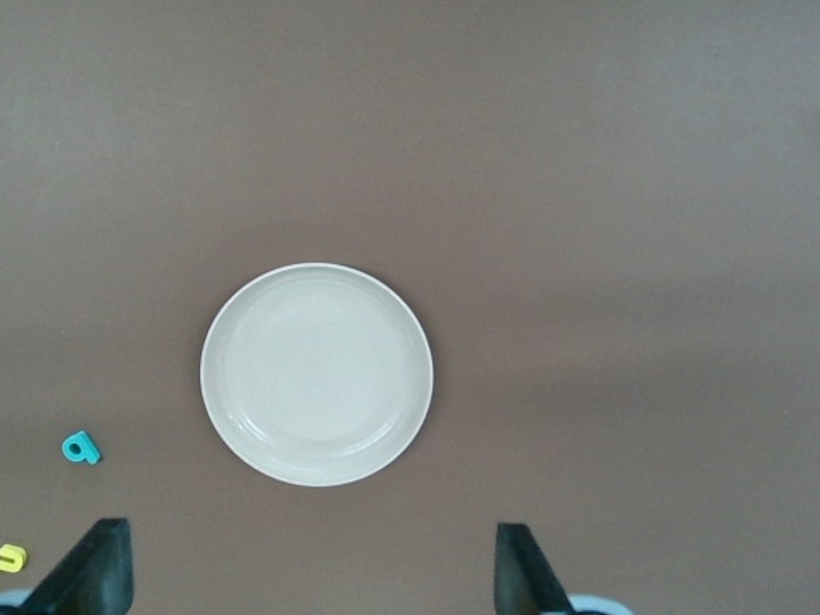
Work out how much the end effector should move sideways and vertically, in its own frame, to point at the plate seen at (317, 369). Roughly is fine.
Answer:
2 centimetres to the left, 4 centimetres down.
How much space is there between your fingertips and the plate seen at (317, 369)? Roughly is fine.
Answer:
About 38 centimetres.
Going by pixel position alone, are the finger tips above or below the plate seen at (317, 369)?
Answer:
Below.
